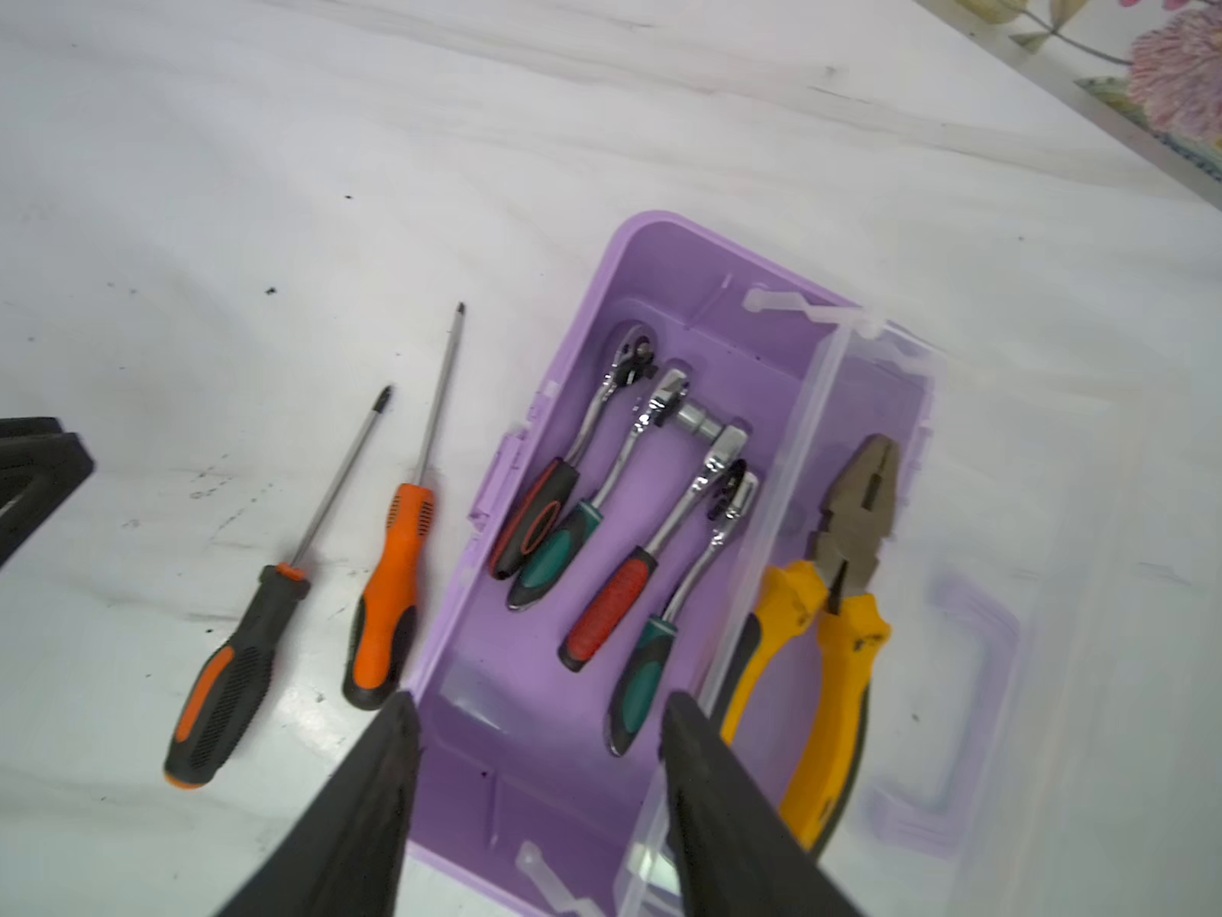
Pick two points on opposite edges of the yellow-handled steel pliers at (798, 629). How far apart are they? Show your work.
Physical size ≈ 4.6 cm
Edge pixels: (749, 616), (877, 652)
Apparent size = √((877 - 749)² + (652 - 616)²) = 133 px
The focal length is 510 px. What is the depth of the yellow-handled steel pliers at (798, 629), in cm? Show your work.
Distance = focal length × physical size / apparent size = 510 × 4.6 / 133 = 17.6 cm
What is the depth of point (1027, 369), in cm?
30.5
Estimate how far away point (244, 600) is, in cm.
26.9
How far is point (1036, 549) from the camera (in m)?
0.289
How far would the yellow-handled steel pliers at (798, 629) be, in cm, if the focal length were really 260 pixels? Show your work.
Distance = focal length × physical size / apparent size = 260 × 4.6 / 133 = 9.0 cm
